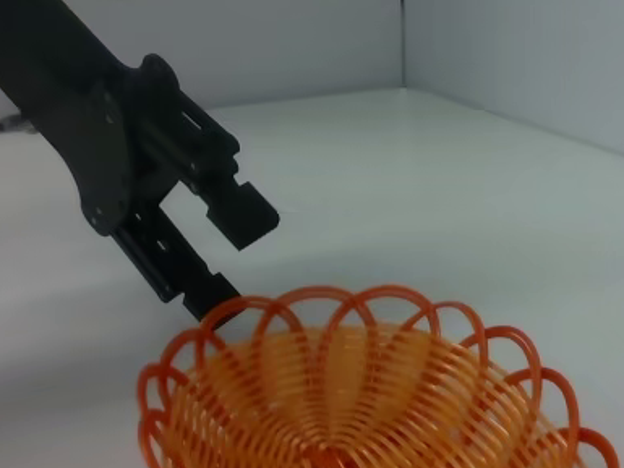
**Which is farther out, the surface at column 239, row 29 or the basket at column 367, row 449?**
The surface at column 239, row 29 is further.

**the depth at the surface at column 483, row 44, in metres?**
I'd say 0.836 metres.

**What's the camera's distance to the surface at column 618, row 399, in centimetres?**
Close to 38.1 centimetres.

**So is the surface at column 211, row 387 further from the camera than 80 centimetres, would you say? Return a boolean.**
False

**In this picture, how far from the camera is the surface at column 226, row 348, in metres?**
Close to 0.359 metres.

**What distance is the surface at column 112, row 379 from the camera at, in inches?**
16.5 inches, roughly.

